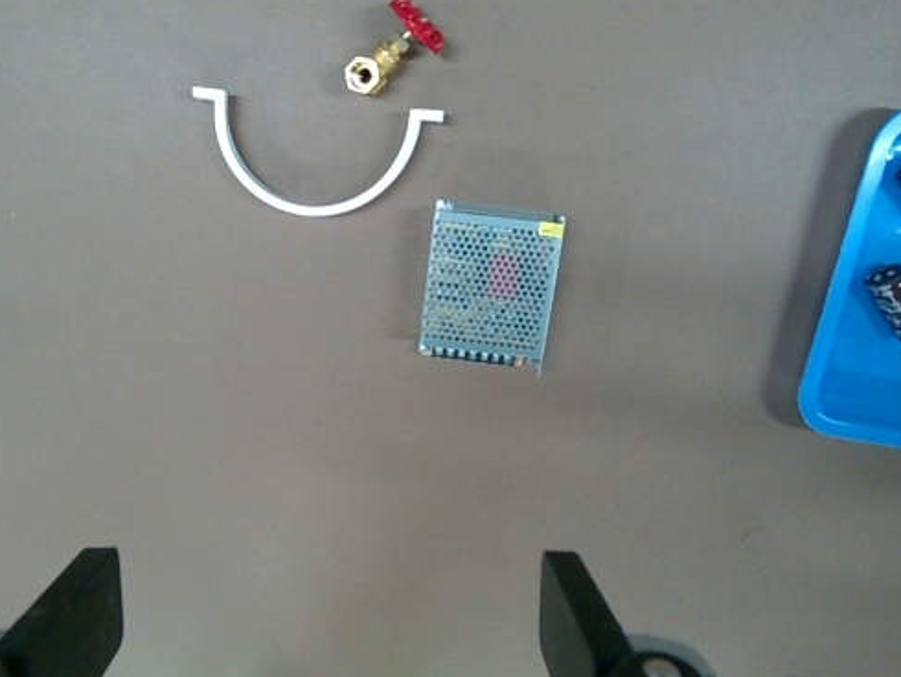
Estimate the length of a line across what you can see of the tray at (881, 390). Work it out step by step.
Actual size ≈ 24.5 cm
Edges: (878, 135), (878, 442)
Size in the image = 442 - 135 = 307 px
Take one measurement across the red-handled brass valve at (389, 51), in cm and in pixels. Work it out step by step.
Actual size ≈ 7.3 cm
Edges: (352, 89), (424, 17)
Size in the image = sqrt((424 - 352)^2 + (89 - 17)^2) = 102 px
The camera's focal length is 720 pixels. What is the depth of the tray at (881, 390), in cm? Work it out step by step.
Depth = focal length * actual size / size in the image = 720 * 24.5 / 307 = 57.5 cm
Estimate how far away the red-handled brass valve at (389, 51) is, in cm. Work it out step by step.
Depth = focal length * actual size / size in the image = 720 * 7.3 / 102 = 51.5 cm
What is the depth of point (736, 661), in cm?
66.3
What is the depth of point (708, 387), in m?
0.607
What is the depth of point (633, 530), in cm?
64.0
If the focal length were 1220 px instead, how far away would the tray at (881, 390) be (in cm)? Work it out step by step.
Depth = focal length * actual size / size in the image = 1220 * 24.5 / 307 = 97.4 cm
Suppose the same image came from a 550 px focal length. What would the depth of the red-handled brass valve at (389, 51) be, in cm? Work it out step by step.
Depth = focal length * actual size / size in the image = 550 * 7.3 / 102 = 39.4 cm
